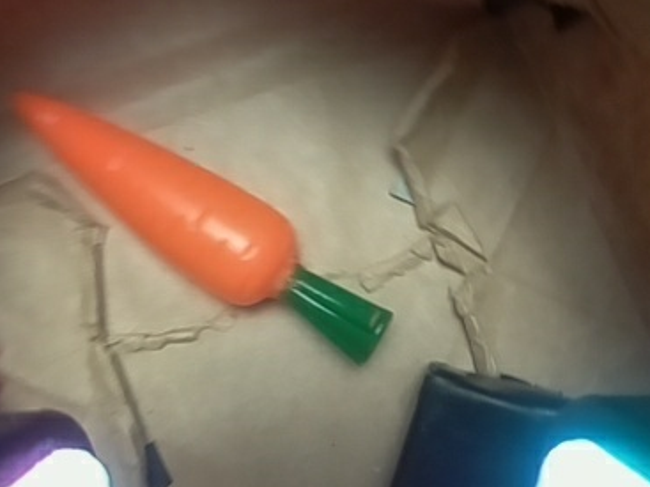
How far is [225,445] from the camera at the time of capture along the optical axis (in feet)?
0.565

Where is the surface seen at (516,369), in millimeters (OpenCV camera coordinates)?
(60, 39, 182)

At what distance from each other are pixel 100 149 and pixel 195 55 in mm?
45

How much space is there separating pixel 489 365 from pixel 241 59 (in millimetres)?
122

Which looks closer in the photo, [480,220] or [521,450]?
[521,450]

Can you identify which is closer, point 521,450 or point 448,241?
point 521,450

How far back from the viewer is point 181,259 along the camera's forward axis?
162 millimetres

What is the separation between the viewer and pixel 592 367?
0.183 metres

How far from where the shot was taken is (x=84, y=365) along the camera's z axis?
0.557 ft

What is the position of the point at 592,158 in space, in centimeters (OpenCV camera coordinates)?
(8.6, -2.7, 18.7)

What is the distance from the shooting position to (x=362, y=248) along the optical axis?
0.184m

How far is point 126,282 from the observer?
0.176 m

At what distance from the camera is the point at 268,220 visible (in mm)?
162

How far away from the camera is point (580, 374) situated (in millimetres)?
183

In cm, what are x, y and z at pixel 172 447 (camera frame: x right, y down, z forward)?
(-4.5, 6.0, 17.0)

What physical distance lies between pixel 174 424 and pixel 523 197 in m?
0.129

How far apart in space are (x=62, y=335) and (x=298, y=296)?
7.2cm

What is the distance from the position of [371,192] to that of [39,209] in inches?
4.02

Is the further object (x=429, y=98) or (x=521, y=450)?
(x=429, y=98)

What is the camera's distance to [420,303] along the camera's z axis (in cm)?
18.3

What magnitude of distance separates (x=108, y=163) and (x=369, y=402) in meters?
0.104
